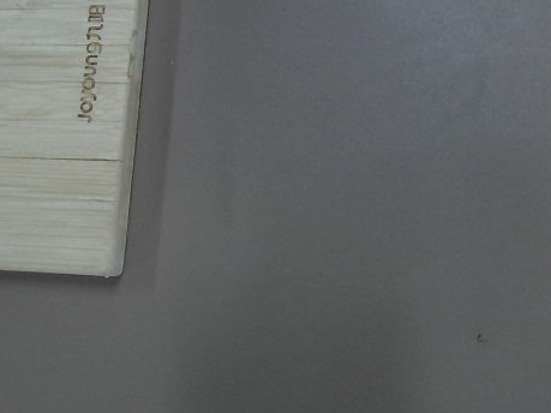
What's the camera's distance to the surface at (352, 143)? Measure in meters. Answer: Around 0.30m
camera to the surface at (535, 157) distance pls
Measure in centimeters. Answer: Around 28cm
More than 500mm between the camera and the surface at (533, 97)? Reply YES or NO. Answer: NO
